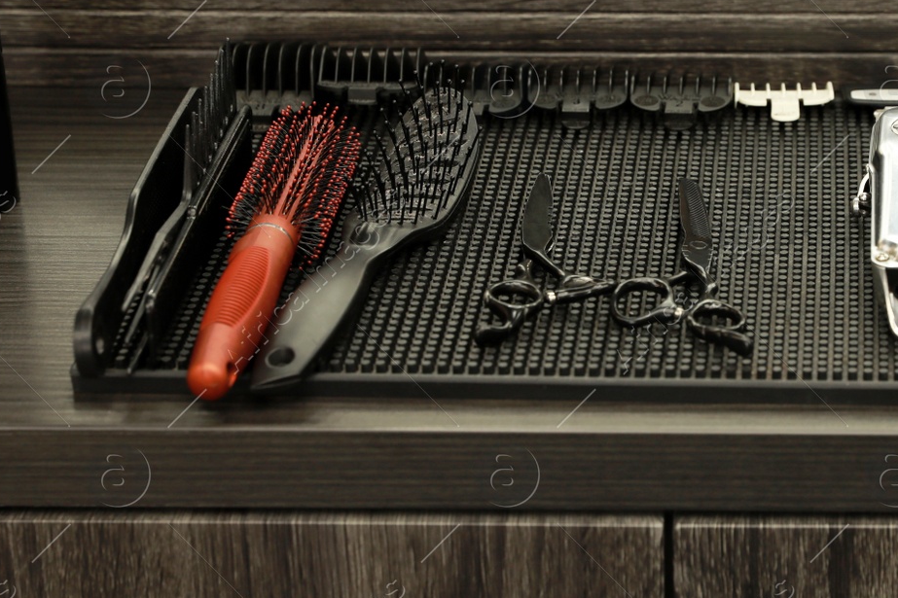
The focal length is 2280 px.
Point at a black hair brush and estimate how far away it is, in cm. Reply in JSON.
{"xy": [379, 224], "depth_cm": 103.0}
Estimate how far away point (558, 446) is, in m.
0.931
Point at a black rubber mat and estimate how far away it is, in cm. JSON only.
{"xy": [756, 277], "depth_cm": 101.9}
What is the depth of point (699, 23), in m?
1.192
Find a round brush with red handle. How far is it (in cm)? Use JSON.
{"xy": [272, 235], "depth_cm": 100.3}
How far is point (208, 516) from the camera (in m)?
0.952
